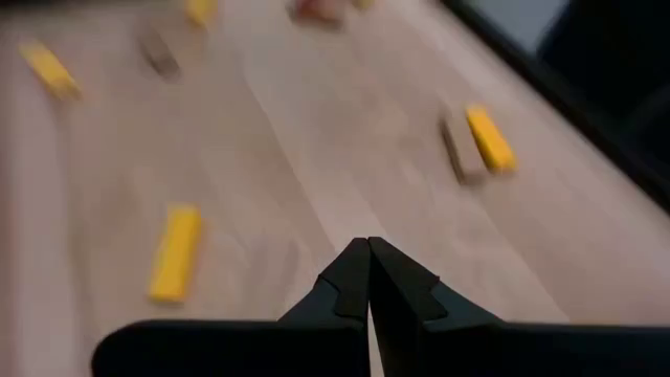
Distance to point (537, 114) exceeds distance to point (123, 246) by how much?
My estimate is 9.9 cm.

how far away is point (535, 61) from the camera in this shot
I'd say 39.2 cm.

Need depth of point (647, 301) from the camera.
It's 27.2 cm away.

